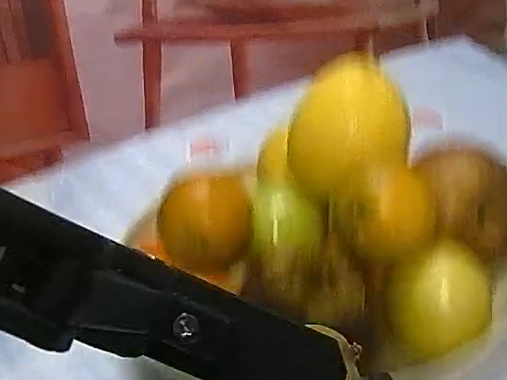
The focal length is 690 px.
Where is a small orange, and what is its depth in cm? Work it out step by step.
Location: (205, 216)
Edge pixels: (156, 222), (251, 222)
Apparent size = 251 − 156 = 95 px
Actual size ≈ 4.0 cm
Depth = focal length × actual size ÷ apparent size = 690 × 4.0 ÷ 95 = 29.1 cm
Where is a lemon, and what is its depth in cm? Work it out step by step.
Location: (353, 120)
Edge pixels: (286, 153), (401, 95)
Apparent size = √((401 − 286)² + (153 − 95)²) = 129 px
Actual size ≈ 5.6 cm
Depth = focal length × actual size ÷ apparent size = 690 × 5.6 ÷ 129 = 30.0 cm
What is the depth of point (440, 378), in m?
0.270
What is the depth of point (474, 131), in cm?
48.4
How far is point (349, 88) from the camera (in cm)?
28.8
